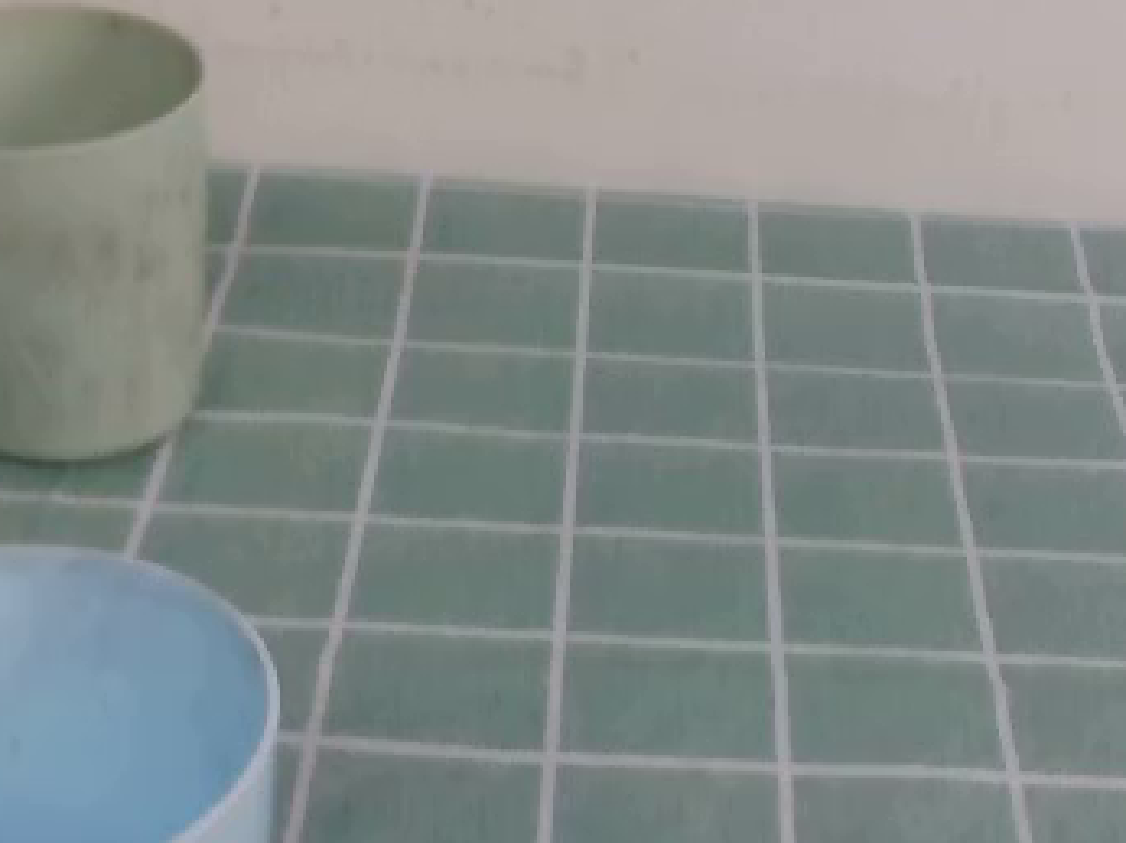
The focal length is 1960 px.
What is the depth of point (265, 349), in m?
0.524
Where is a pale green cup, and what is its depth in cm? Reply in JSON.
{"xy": [89, 200], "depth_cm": 42.4}
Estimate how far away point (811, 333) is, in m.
0.559
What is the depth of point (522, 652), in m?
0.438
